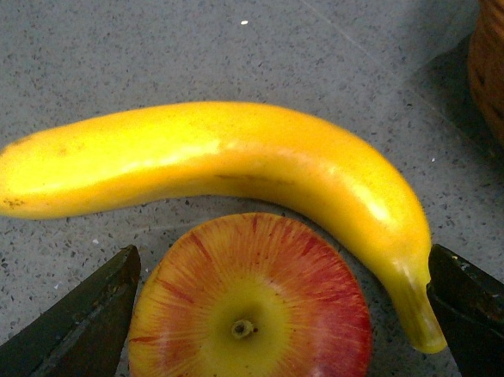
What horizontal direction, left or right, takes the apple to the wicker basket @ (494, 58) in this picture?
Right

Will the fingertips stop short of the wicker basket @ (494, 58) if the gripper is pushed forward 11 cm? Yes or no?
No

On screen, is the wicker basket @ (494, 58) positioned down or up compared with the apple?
Up

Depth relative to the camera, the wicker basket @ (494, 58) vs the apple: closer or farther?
Farther

